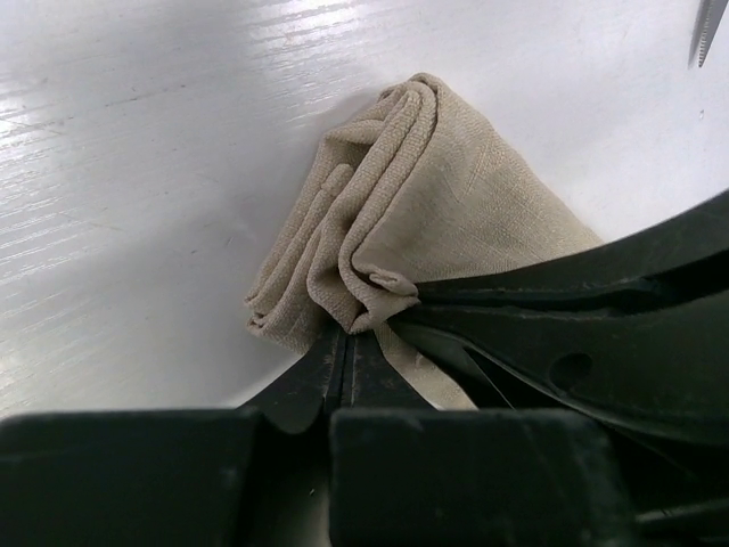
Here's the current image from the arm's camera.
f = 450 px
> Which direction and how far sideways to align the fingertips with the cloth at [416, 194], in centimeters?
1.9 cm to the right
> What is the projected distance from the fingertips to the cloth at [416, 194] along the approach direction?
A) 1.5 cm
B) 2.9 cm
A)
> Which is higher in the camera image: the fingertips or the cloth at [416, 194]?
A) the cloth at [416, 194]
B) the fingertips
A)
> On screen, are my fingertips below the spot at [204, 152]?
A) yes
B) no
A)
